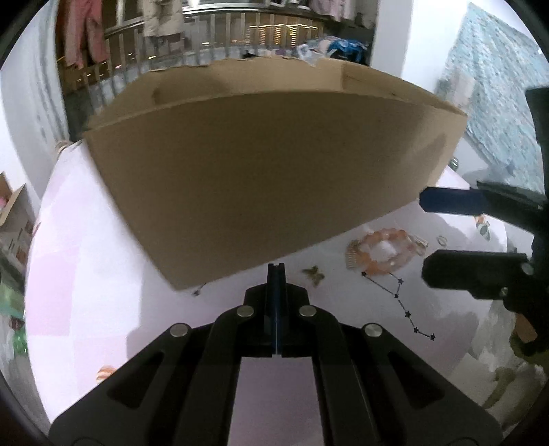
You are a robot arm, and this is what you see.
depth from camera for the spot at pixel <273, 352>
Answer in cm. 6.7 centimetres
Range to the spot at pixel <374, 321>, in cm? 11.6 centimetres
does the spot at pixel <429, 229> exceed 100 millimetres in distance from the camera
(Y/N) Y
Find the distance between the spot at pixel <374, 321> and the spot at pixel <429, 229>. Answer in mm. 121 millimetres
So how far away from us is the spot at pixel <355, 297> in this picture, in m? 0.128 metres
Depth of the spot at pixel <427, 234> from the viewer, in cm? 16.8 centimetres
